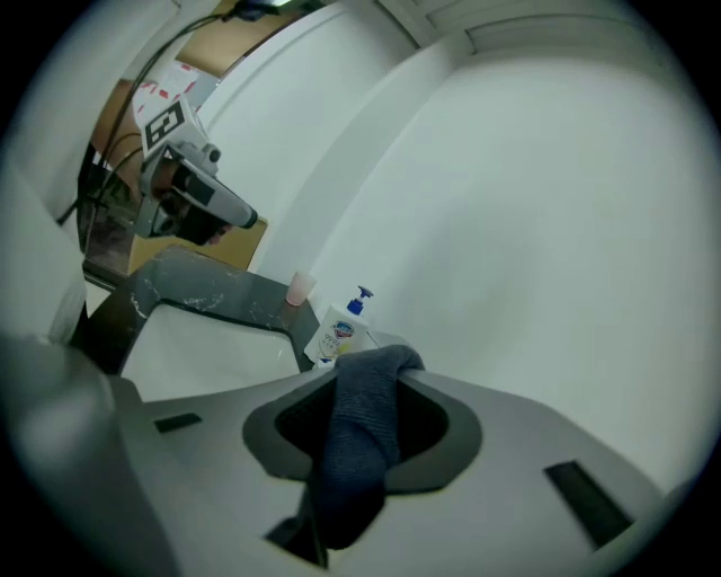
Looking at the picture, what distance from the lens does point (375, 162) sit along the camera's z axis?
630mm

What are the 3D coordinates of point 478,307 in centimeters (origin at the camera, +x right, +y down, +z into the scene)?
(20.3, 3.9, 26.2)

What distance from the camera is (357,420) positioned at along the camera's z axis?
0.066 m

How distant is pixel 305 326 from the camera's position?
1.564 ft

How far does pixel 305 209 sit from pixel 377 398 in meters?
0.658

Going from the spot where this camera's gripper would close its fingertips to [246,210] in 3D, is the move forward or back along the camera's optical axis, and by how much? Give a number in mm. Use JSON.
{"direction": "forward", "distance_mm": 47}

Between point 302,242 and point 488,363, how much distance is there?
67.6cm

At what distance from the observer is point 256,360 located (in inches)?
11.22

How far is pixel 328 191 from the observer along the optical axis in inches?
23.66

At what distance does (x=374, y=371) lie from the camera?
0.085 metres

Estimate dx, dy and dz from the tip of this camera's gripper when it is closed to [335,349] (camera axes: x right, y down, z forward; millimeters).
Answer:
(-50, 87, 241)

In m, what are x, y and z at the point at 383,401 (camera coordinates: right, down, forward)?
(0.011, 0.058, 0.074)

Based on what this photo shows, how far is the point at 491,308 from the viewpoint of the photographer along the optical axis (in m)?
0.245

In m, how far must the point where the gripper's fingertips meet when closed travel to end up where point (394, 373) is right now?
0.032

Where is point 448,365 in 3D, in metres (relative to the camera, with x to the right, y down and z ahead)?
(0.153, 0.142, 0.263)

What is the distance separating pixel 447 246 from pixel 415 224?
0.382 feet

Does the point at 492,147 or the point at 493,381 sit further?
the point at 492,147

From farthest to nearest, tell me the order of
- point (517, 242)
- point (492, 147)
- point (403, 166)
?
point (403, 166) > point (492, 147) > point (517, 242)

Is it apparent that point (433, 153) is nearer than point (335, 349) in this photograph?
No

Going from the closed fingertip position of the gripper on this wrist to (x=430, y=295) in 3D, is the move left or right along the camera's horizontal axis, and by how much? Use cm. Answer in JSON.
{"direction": "right", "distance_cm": 14.7}

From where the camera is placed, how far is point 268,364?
0.294 meters

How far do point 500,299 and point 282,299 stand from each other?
579 mm

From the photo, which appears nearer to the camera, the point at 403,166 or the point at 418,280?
the point at 418,280

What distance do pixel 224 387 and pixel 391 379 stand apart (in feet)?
0.917

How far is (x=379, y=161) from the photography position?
0.635 meters

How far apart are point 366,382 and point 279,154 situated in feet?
3.312

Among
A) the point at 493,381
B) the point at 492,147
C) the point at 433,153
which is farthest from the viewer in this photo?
the point at 433,153
